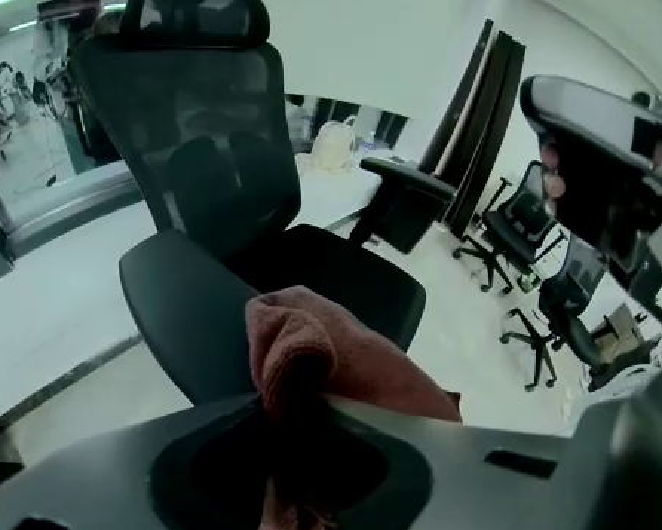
What distance separates pixel (481, 302) from the camera?
Options: 770 cm | 166 cm | 358 cm
Answer: 166 cm
Which of pixel (425, 97) and pixel (244, 236) is at the front, depth-wise?
Options: pixel (244, 236) | pixel (425, 97)
Answer: pixel (244, 236)
how far is it pixel (113, 227) to pixel (95, 414)
Options: 75 cm | 133 cm
Answer: 75 cm
Need to know if pixel (95, 414) is further from the camera than pixel (362, 100).
Options: Yes | No
Answer: No
how far away is pixel (113, 227) from the camera in this shot
Options: 33 cm | 50 cm | 22 cm
Answer: 50 cm
